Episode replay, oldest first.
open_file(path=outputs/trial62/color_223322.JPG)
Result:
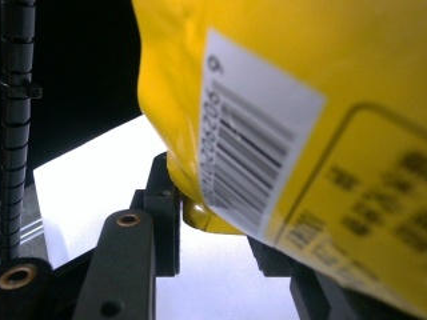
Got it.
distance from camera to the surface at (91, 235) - 25 centimetres
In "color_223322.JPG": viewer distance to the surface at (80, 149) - 33 centimetres
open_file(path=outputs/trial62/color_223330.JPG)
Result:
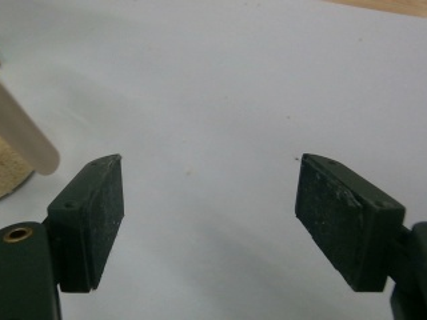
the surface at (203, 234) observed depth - 16 centimetres
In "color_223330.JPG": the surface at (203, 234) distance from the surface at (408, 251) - 10 centimetres
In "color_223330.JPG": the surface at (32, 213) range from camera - 17 centimetres
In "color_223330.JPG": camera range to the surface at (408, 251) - 7 centimetres
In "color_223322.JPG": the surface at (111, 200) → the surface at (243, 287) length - 15 centimetres
